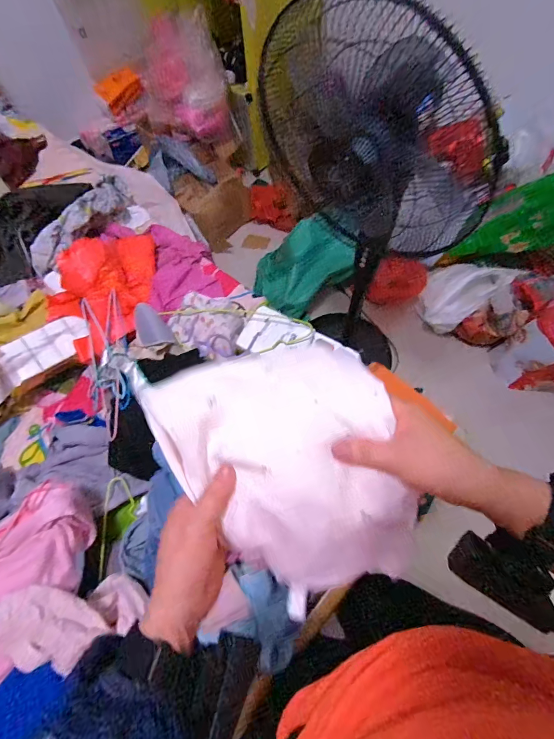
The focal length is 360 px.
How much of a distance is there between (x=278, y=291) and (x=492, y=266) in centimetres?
73.9

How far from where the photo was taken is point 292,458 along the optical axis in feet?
0.956

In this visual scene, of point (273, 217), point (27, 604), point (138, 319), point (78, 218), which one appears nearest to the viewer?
point (27, 604)

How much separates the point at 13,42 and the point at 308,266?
1.393 metres

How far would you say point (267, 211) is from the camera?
1486mm

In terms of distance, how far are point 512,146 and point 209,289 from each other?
1097 mm

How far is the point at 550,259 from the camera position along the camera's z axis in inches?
44.29

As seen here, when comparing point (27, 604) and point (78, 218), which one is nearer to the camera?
point (27, 604)

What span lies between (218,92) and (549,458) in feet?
5.890

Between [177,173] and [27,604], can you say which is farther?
[177,173]

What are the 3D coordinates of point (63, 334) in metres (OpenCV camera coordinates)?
(-0.507, -0.084, 0.857)

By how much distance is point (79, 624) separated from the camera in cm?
54.5

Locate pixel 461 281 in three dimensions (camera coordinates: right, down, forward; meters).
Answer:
(0.639, -0.306, 1.244)

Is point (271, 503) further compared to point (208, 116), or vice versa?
point (208, 116)

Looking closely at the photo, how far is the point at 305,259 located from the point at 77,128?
1.232m

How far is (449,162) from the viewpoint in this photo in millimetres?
640

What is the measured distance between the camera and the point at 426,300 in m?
1.293

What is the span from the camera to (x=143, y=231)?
3.648ft

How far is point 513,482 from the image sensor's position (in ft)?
0.861

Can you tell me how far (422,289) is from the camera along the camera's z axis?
4.236 ft

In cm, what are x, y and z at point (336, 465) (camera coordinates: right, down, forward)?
(4.8, 7.7, 29.0)

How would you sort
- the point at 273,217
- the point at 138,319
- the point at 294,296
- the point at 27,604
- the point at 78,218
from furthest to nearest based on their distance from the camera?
the point at 273,217 > the point at 294,296 > the point at 78,218 > the point at 138,319 > the point at 27,604

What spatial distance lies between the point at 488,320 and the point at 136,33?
5.795 ft
